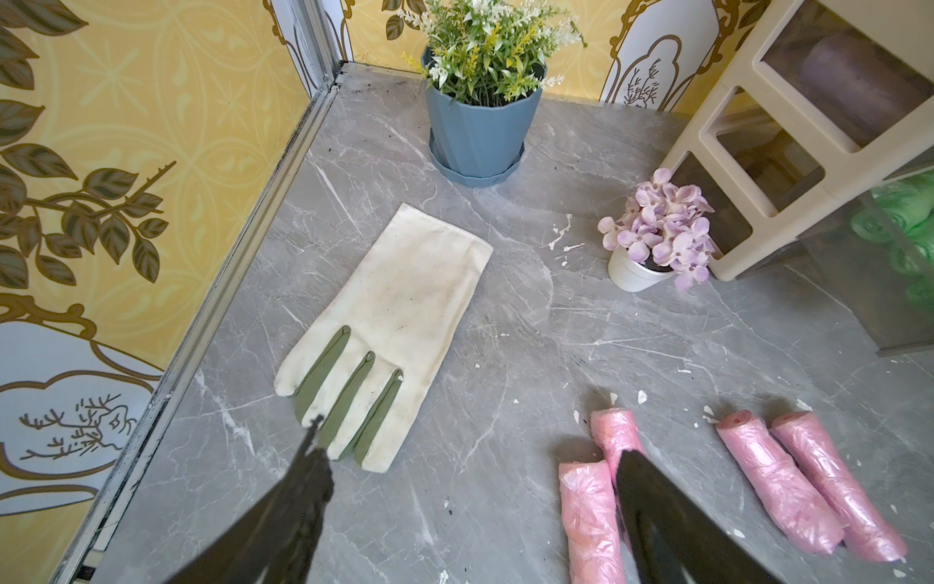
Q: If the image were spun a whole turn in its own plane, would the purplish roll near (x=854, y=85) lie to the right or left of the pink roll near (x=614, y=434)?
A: right
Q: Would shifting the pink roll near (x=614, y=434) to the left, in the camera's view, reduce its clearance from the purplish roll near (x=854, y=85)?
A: no
